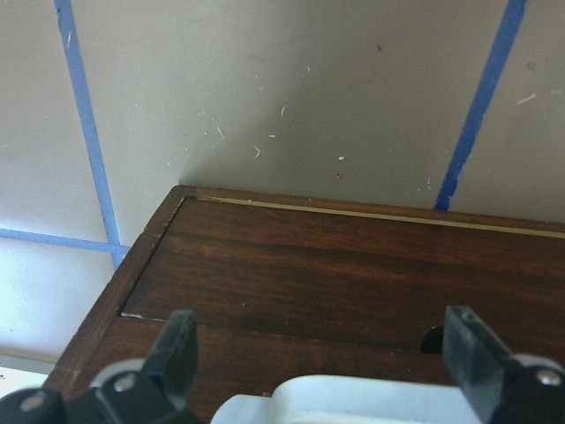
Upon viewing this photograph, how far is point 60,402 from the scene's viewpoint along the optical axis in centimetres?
9.7

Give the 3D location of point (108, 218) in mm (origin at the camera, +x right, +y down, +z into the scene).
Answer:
(-140, 6, 318)

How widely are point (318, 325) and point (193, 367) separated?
0.238 ft

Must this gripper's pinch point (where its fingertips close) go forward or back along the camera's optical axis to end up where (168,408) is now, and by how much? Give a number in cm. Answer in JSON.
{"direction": "back", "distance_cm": 7.9}

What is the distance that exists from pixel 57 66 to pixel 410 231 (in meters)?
0.24

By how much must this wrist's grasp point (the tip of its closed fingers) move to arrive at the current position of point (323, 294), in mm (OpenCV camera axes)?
(6, 5, 54)

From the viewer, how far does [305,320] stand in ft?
0.65

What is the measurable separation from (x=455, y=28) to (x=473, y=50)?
0.02 m

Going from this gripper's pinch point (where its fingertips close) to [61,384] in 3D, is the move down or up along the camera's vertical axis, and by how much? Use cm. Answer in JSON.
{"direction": "down", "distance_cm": 3.1}

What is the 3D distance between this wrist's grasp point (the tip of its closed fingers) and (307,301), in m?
0.05

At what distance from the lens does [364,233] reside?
0.26 m

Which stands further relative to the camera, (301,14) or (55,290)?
(55,290)

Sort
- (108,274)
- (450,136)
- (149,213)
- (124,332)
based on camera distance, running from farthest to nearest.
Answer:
(108,274), (149,213), (450,136), (124,332)

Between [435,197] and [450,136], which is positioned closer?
[450,136]

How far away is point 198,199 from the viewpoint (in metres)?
0.28

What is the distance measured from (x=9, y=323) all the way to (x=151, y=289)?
30.8 centimetres

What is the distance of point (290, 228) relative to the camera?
0.26 m

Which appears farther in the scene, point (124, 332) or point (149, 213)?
point (149, 213)

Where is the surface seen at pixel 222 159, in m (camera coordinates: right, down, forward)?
(-0.044, -0.034, 0.275)

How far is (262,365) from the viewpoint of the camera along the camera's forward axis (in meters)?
0.18

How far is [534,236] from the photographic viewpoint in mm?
262

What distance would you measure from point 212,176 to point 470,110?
0.548ft

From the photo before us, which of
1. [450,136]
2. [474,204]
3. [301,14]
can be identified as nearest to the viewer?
[301,14]

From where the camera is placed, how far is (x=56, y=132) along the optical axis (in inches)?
11.00

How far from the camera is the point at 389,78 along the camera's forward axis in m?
0.23

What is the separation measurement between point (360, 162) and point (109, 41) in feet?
0.54

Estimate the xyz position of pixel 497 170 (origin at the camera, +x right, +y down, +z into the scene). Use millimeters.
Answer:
(128, -25, 255)
